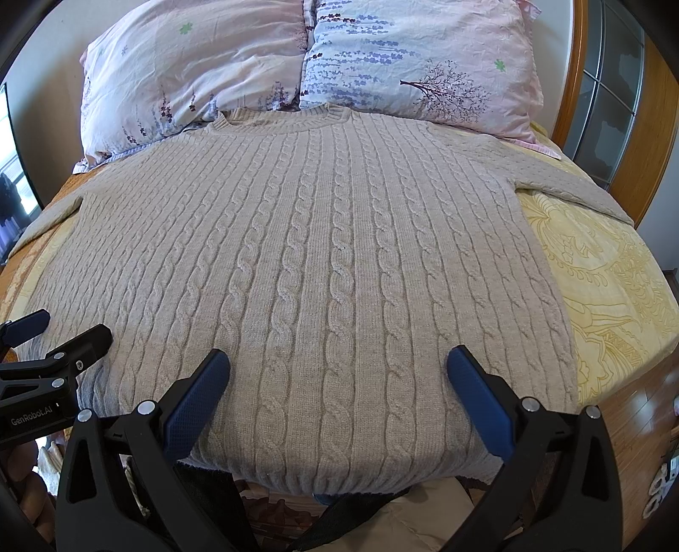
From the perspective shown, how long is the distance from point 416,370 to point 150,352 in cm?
13.0

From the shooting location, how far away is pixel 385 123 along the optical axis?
0.981ft

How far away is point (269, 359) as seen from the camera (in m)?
0.107

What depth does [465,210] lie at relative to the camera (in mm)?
179

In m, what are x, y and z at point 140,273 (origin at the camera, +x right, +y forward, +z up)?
(-0.133, 0.139, 0.002)

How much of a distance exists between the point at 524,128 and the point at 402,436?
1.612 ft

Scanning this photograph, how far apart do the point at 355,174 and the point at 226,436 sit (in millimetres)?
206

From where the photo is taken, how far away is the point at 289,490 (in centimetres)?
8.3

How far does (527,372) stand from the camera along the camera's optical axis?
0.322 feet

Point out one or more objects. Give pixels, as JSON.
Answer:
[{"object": "sleeve", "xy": [564, 182]}]

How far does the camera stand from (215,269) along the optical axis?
0.140m

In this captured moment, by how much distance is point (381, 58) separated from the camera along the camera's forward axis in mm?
275

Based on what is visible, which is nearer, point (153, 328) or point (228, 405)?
point (228, 405)

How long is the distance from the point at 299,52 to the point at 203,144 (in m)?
0.228

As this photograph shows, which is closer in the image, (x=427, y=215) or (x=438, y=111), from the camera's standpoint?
(x=427, y=215)

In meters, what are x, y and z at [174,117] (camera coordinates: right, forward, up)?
(-0.280, 0.319, 0.270)

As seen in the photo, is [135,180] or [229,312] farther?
[135,180]

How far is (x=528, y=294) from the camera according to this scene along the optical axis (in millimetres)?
128
